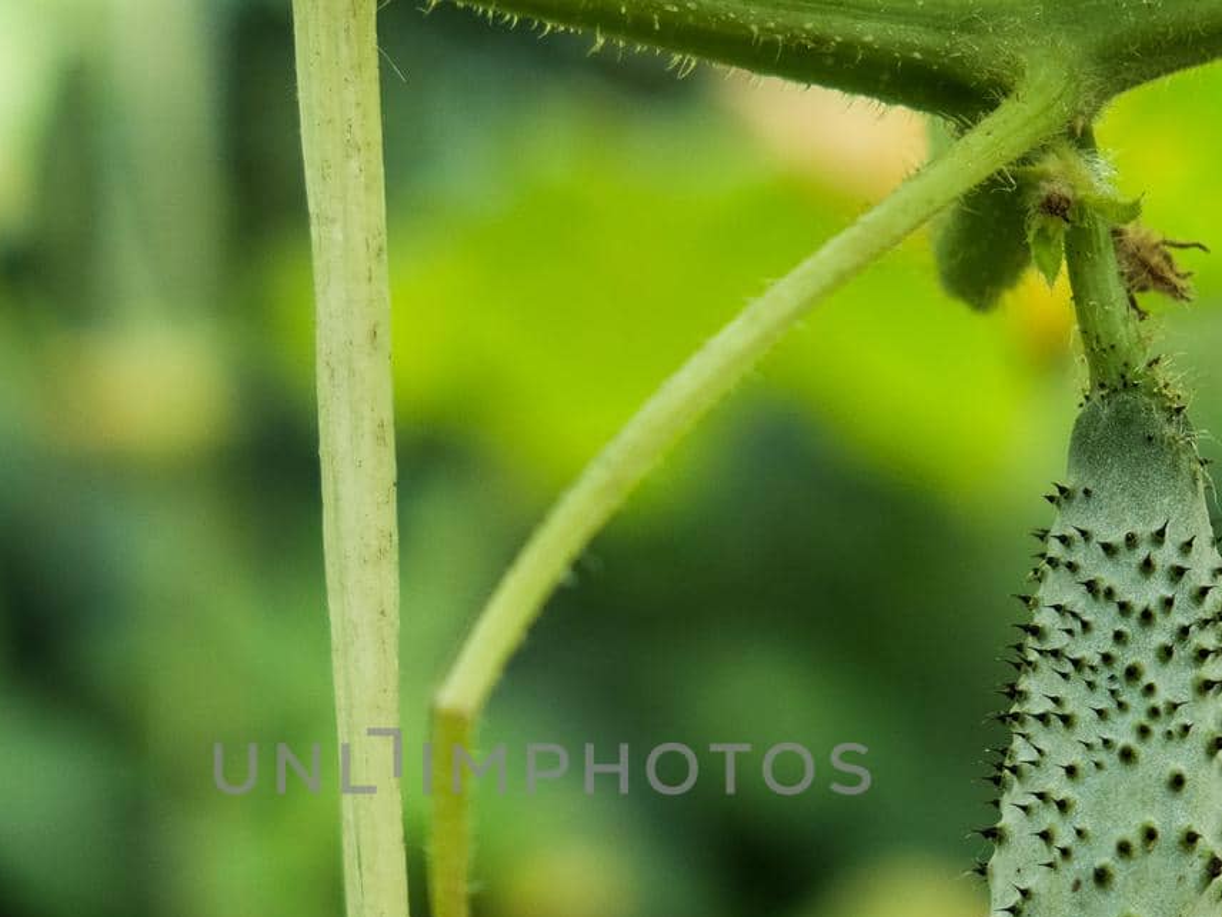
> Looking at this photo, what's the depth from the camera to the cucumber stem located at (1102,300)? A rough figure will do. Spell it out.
Thirty-three centimetres.
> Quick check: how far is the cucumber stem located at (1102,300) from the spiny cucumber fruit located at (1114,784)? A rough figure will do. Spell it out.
Five centimetres.
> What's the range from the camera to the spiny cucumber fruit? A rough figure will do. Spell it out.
Thirty-two centimetres.
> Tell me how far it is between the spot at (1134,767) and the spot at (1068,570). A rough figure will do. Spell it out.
Two centimetres.
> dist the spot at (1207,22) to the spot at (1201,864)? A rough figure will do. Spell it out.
Eight centimetres.
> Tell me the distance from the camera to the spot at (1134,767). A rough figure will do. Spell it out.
Thirty-two centimetres.
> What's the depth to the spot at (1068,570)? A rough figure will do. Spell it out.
Thirty-three centimetres.
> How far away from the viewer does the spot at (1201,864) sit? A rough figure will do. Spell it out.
Thirty-two centimetres.
